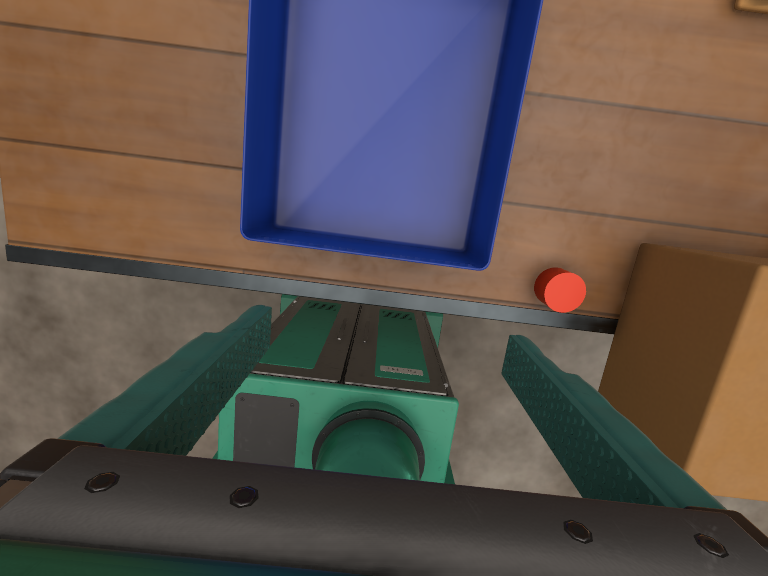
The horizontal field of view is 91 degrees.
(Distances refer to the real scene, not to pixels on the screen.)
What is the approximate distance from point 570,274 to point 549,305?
49mm

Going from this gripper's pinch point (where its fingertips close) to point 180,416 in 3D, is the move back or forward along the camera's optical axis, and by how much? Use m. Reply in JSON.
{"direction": "back", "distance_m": 0.093}

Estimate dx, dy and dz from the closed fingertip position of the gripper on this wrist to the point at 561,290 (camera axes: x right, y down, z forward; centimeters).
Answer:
(23.8, -2.6, 30.3)

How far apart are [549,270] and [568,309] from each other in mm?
60

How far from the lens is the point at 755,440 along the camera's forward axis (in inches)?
15.77

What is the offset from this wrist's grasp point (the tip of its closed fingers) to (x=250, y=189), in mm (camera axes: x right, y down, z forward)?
(-153, -140, 215)

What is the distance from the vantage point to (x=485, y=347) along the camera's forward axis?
142.6 cm

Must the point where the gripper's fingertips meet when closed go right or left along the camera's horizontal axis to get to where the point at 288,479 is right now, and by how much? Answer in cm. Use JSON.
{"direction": "left", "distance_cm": 2.0}

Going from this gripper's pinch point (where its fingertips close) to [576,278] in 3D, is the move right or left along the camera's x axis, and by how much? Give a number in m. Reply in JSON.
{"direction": "right", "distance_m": 0.256}

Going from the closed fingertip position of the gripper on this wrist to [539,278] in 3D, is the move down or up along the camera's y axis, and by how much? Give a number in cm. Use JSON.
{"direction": "up", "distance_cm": 4.3}

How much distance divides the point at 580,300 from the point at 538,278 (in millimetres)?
62

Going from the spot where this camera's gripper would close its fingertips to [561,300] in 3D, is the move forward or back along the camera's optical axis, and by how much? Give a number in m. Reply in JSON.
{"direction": "forward", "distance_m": 0.306}

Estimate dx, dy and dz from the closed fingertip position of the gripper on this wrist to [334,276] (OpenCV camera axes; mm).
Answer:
(-75, -46, 341)

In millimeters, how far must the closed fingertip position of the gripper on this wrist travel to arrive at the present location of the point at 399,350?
605

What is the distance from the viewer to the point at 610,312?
55.5 centimetres

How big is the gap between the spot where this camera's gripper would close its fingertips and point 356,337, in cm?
65.0

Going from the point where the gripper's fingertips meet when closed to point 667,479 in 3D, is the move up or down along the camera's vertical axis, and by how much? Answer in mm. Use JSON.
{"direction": "down", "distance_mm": 21}

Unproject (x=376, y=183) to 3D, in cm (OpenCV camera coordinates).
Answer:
(-1.0, -14.2, 51.1)

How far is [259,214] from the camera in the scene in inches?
18.20

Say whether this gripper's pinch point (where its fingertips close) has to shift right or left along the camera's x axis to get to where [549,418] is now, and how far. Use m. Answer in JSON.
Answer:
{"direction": "right", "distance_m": 0.064}
